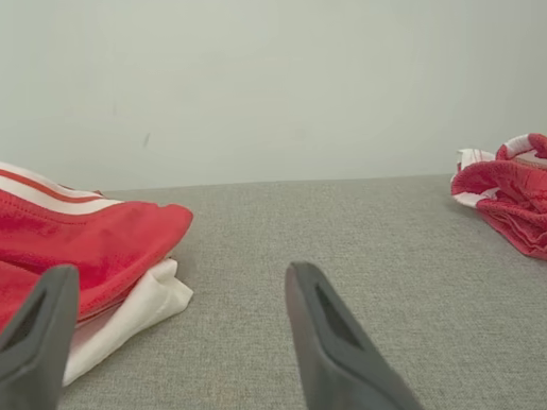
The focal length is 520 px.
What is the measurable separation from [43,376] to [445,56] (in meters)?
0.608

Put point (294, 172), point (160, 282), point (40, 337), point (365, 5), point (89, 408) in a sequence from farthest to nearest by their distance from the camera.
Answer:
point (294, 172) > point (365, 5) > point (160, 282) > point (89, 408) > point (40, 337)

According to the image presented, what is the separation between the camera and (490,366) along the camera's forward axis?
24.9 centimetres

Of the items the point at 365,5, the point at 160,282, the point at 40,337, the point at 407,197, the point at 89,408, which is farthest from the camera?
the point at 365,5

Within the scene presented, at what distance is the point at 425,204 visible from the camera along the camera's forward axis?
1.357 ft

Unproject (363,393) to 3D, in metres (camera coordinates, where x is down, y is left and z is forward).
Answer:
(0.029, -0.014, 0.080)

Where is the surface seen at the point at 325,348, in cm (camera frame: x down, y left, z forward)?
(2.4, -0.9, 8.8)

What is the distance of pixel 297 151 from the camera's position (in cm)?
64.0

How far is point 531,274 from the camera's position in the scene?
319mm

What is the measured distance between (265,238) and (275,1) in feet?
1.069

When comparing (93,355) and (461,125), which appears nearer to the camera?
(93,355)

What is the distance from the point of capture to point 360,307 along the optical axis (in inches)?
11.30

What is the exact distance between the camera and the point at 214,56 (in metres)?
0.598

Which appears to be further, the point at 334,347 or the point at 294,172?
the point at 294,172

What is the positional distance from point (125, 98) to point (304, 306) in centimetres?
55.9

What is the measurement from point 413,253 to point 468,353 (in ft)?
0.302

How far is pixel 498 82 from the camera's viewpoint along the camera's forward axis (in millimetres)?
625

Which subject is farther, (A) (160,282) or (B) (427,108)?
(B) (427,108)

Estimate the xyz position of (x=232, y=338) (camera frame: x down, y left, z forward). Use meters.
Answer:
(0.068, 0.021, 0.262)

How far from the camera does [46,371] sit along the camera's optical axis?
0.080 meters

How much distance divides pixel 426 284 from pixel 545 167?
0.137 m

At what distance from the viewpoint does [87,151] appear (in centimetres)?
62.8

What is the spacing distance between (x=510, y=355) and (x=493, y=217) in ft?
0.468
